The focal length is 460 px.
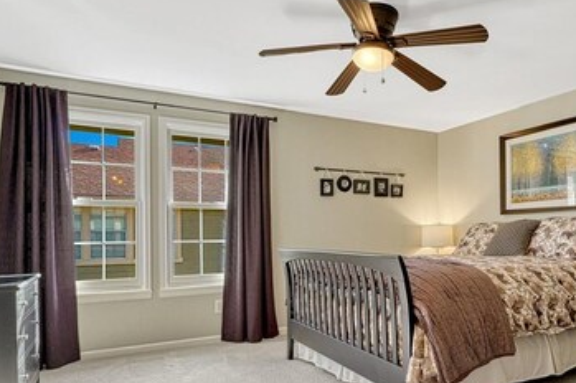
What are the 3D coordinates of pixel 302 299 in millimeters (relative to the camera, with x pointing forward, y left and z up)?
(3497, -136, -837)

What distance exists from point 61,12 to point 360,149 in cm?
307

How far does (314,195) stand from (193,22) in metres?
2.32

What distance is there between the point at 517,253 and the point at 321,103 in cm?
232

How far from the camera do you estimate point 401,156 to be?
5355mm

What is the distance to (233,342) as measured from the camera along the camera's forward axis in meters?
4.27

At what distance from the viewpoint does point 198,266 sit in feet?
14.9

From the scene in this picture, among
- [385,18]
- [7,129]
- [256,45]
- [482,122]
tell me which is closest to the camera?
[385,18]

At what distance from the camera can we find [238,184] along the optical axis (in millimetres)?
4423

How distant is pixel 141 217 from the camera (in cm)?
428

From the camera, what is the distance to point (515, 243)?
148 inches

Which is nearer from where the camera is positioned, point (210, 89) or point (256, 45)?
point (256, 45)

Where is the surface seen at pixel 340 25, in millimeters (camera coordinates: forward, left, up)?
(2874, -349, 1012)

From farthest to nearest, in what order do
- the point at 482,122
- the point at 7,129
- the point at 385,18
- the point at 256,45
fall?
1. the point at 482,122
2. the point at 7,129
3. the point at 256,45
4. the point at 385,18

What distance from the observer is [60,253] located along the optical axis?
12.7 ft

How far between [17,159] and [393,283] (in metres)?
3.05

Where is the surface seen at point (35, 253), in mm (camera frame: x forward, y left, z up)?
(3788, 1852, -485)

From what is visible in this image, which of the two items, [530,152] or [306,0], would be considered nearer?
[306,0]

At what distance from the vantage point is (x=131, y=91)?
4.33 metres

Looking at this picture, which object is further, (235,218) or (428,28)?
(235,218)

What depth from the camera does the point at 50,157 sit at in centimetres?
389

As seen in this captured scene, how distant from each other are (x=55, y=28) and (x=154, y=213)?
65.2 inches

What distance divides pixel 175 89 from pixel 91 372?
2.41m
